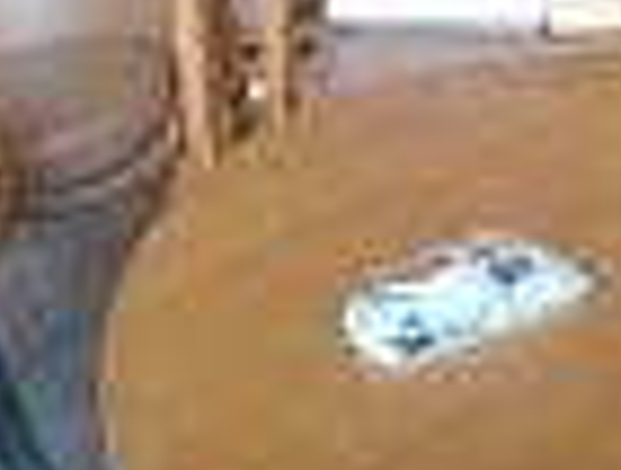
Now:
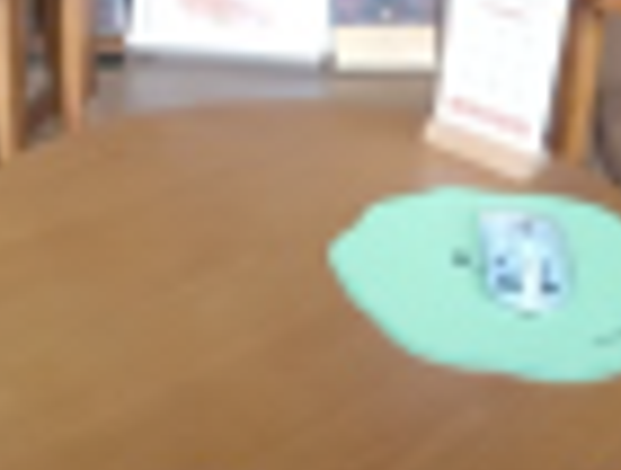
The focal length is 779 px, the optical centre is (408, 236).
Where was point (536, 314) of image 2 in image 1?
out of view
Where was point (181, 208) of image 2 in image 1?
[508, 168]
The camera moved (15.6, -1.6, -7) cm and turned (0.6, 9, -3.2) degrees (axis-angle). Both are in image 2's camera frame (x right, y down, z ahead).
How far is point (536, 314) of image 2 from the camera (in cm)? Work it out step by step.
In image 1: out of view, so can't triangulate
Estimated depth ≈ 49.7 cm
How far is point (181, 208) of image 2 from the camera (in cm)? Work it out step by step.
In image 1: (508, 168)
Lens distortion: too large to triangulate
Estimated depth ≈ 55.8 cm
